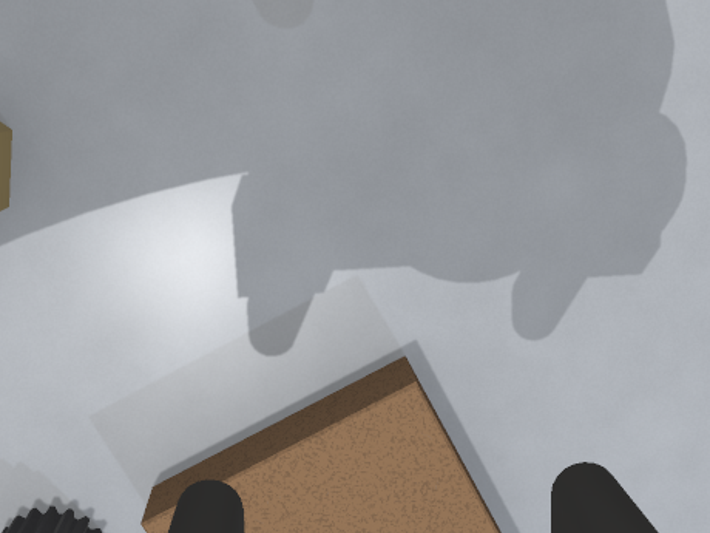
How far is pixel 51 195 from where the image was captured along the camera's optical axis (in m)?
0.220

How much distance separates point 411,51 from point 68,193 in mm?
106

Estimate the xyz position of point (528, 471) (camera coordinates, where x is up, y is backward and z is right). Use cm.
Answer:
(-6.5, -25.5, 5.5)

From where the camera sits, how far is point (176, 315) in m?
0.232

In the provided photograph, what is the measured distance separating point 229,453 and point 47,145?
0.105 meters

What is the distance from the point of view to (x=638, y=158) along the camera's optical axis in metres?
0.232

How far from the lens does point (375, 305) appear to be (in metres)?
0.237

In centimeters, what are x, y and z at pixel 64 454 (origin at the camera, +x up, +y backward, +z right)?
(-5.8, -24.0, -8.9)

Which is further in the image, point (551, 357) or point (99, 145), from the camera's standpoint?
point (551, 357)

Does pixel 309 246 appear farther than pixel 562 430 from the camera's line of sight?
No

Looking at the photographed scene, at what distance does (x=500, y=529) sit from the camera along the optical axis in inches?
10.19

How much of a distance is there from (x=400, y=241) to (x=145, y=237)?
0.075 meters

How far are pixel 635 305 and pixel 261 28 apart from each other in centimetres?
13.9

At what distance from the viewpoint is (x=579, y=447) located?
0.833 feet

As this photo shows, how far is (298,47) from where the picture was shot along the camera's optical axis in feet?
0.708

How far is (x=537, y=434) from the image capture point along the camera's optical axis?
0.252 meters

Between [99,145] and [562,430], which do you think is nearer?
[99,145]
